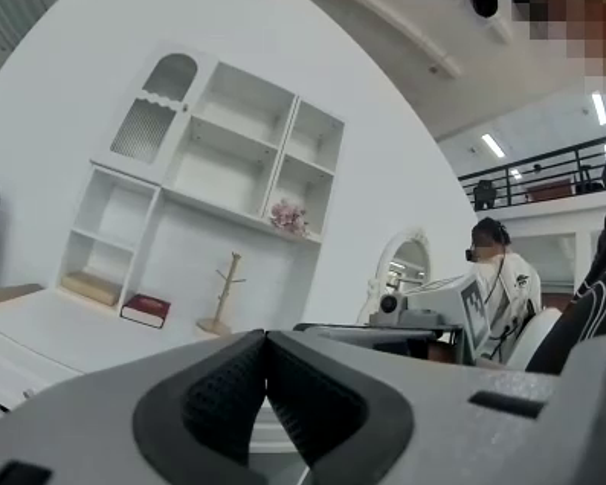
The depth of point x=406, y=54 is 3.89 m.
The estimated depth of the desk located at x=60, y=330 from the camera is 0.39 m.
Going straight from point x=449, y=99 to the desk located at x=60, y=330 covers 6.84 m.
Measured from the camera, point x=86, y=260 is 0.73 m away.
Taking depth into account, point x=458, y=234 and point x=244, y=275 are 1.89 m apart.
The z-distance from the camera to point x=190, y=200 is 0.84 m.
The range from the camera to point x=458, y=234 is 1.94 m.
